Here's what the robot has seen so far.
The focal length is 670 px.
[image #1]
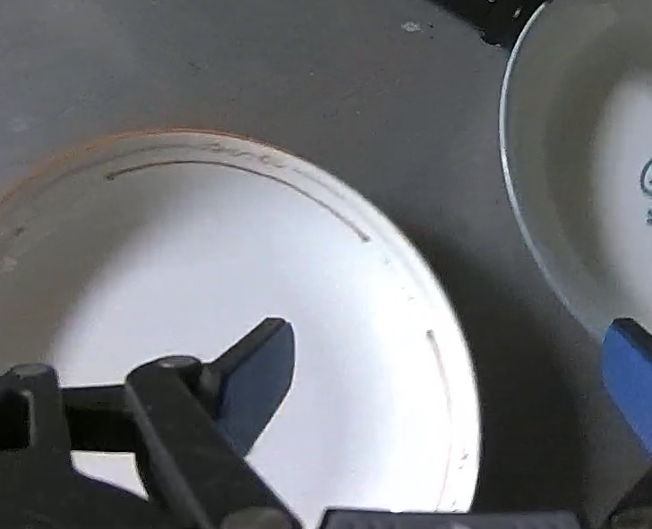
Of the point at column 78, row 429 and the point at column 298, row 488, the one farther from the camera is the point at column 298, row 488.
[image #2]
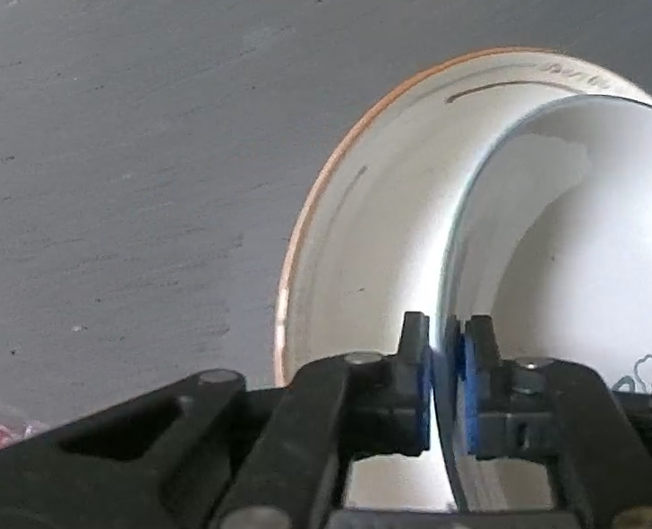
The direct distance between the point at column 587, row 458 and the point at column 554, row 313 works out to 12.6 cm.
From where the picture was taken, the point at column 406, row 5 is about 23.5 cm away.
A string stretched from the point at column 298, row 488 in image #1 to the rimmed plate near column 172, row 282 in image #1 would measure 8.8 cm.
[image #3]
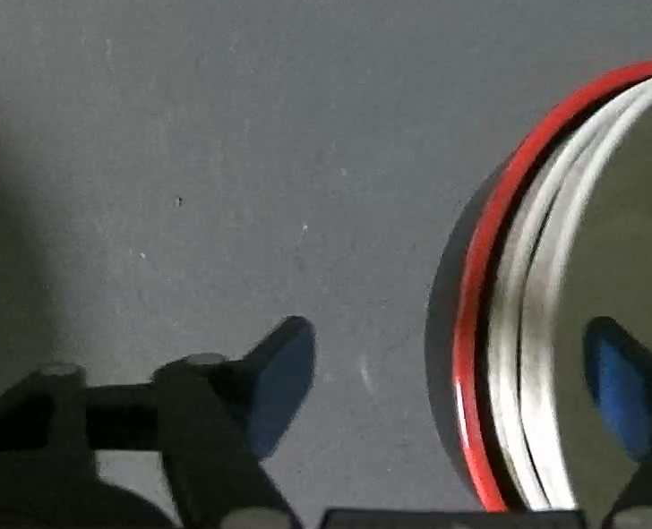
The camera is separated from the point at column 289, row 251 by 20.9 cm.
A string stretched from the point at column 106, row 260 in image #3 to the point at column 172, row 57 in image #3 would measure 6.8 cm.
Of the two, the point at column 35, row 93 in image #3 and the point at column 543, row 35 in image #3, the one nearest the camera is the point at column 35, row 93 in image #3.
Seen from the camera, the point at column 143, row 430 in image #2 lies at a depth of 8.8 cm.
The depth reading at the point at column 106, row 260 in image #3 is 19.9 cm.
